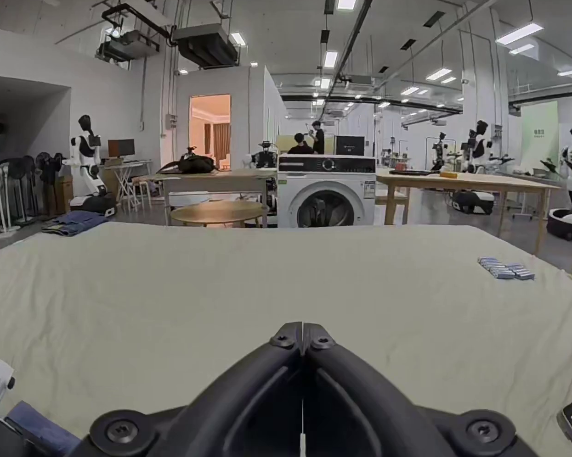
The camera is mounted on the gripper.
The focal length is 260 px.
Prompt: Is point [449, 294] or is point [456, 264] the farther one from the camera?
Response: Point [456, 264].

Prompt: Is point [387, 315] or is point [313, 14] the farther one from the camera?
Response: Point [313, 14].

Prompt: Is point [430, 225] or is point [456, 301] the farther one from the camera?
Response: Point [430, 225].

Prompt: What depth would a depth sensor at the camera report for point [354, 81] in mm?
Response: 7252 mm.

Prompt: Estimate the real-world distance between point [430, 225] and point [449, 294]. Answer in mm.
Response: 623 mm.

